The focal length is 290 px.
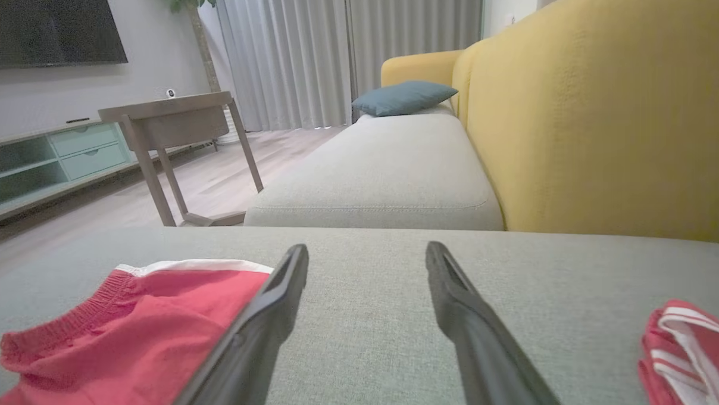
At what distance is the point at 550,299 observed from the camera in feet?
0.785

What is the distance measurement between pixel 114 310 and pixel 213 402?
257mm

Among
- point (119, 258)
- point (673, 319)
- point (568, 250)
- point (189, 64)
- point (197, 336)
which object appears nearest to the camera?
point (673, 319)

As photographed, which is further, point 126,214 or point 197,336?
point 126,214

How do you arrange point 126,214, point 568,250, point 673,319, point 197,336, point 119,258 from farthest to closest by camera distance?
point 126,214 > point 119,258 > point 568,250 > point 197,336 > point 673,319

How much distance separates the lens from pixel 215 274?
0.266 meters

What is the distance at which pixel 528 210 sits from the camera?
0.490 m

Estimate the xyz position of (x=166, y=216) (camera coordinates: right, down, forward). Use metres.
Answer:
(-0.692, 0.051, 1.050)

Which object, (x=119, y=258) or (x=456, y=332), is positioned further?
(x=119, y=258)

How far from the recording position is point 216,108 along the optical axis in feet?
3.730

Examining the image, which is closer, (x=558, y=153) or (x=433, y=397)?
(x=433, y=397)

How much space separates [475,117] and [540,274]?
0.935 m

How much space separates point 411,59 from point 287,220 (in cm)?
247.3

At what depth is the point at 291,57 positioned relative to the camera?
12.016ft

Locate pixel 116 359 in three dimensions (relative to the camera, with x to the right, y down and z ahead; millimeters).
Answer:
(-165, 106, 185)

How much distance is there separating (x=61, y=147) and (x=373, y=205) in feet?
7.367

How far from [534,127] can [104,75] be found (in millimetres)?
3056

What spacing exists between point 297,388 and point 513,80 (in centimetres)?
63.0

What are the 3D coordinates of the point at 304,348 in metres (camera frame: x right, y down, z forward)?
(-0.042, 0.111, 0.215)

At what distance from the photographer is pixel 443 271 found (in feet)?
0.293

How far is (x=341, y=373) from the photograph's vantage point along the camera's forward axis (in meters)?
0.193

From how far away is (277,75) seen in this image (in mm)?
3779

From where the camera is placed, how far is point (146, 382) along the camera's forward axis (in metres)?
0.171
